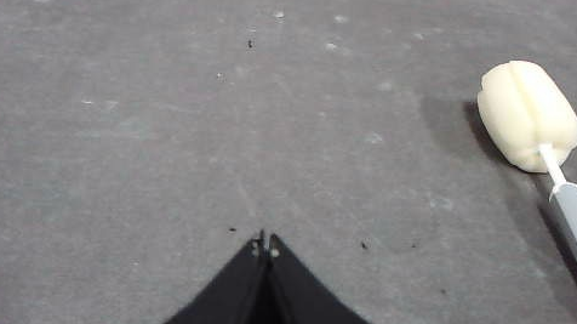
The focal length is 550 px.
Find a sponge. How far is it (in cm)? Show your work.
Location: (526, 113)
Opposite edges: (493, 67), (560, 163)
Size in the image = √((560 - 493)² + (163 - 67)²) = 117 px
True size ≈ 8.1 cm
Depth = focal length × true size / size in the image = 550 × 8.1 / 117 = 38.1 cm
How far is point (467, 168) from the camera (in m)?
0.370
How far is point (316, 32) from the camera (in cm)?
53.4
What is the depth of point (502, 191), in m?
0.353
